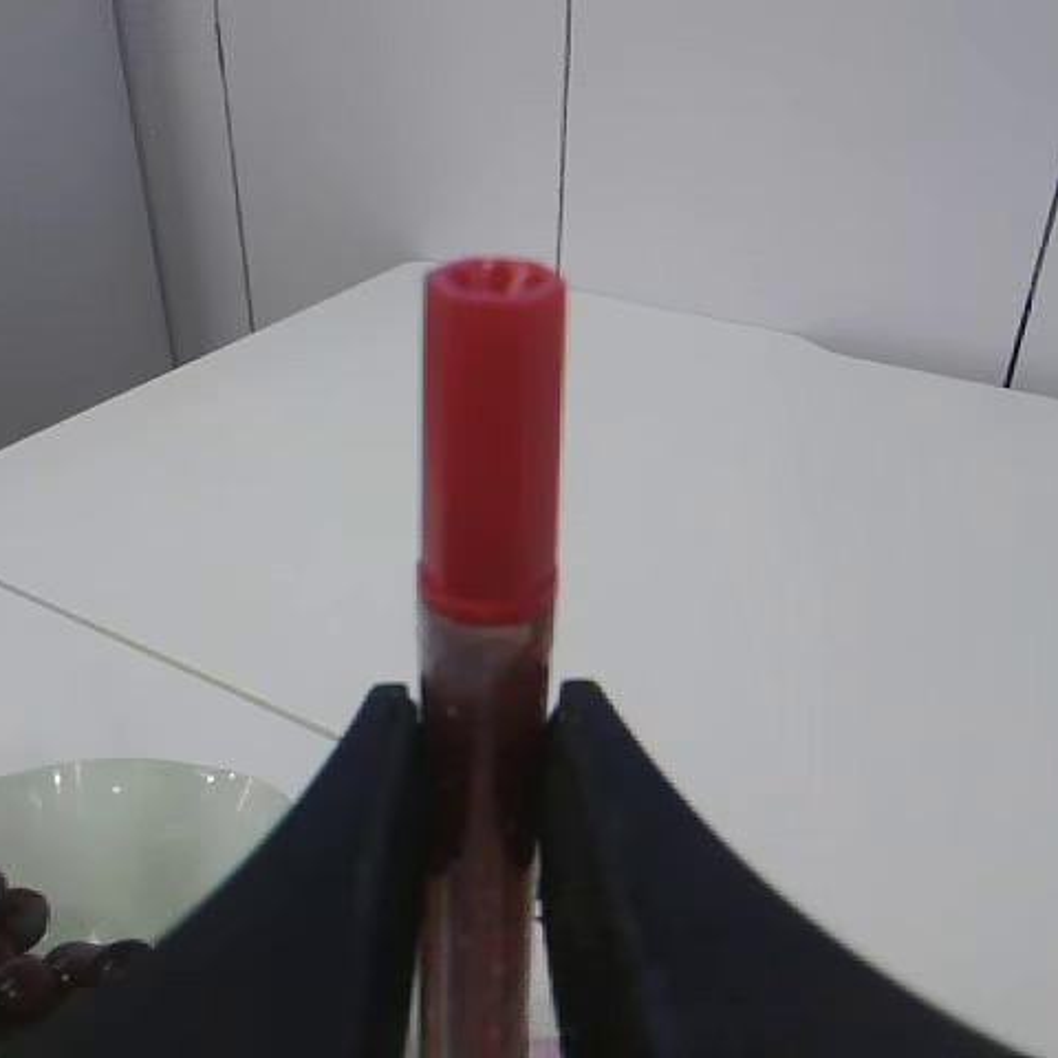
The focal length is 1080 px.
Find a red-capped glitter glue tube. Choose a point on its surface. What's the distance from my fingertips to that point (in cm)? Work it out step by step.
Where the fingertips would meet: pixel (476, 715), depth ≈ 12.1 cm
Red-capped glitter glue tube: pixel (494, 314), depth ≈ 9.0 cm
Forward = object depth - fingertip depth = 9.0 - 12.1 = -3.1 cm
Right of the fingertips ≈ 0.2 cm
Down from the fingertips ≈ -4.0 cm
Distance = √(forward² + right² + down²) = √((-3.1)² + 0.2² + (-4.0)²) = 5.1 cm
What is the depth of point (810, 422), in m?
0.785
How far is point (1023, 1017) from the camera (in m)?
0.380
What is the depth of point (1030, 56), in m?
0.757
